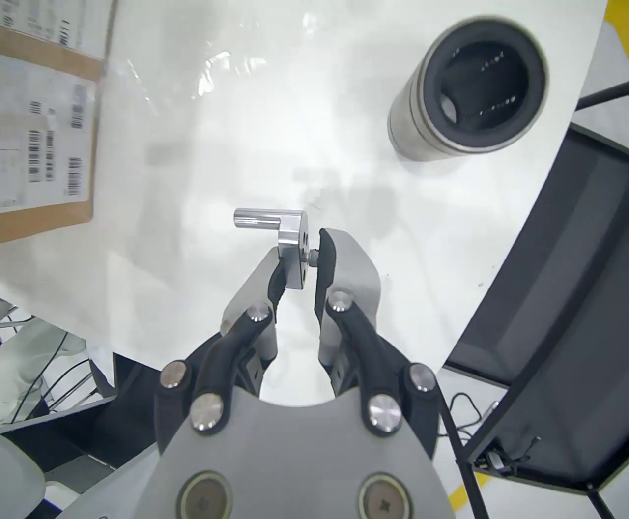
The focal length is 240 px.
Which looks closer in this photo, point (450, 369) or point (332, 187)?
point (332, 187)

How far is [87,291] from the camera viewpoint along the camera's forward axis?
257mm

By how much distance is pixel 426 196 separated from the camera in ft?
0.531

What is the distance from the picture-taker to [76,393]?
1.072m

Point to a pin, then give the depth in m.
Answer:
[289,240], 0.112 m

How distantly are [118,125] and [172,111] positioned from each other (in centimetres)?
5.5

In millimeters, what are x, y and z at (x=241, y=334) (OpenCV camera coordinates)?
(-21, 28, 79)

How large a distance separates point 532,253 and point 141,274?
933 millimetres

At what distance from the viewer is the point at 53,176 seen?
0.174 metres

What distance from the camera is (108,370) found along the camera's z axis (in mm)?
656

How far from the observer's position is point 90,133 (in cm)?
18.9

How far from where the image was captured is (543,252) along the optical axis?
0.632 meters

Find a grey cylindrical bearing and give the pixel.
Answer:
(466, 89)

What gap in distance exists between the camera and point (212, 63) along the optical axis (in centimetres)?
16.3

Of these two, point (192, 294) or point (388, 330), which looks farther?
point (192, 294)

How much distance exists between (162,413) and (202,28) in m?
0.228

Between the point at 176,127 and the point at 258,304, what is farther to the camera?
the point at 176,127

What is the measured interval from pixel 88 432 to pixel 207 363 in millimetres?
727

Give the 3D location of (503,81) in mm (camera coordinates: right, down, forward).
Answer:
(85, -72, 90)
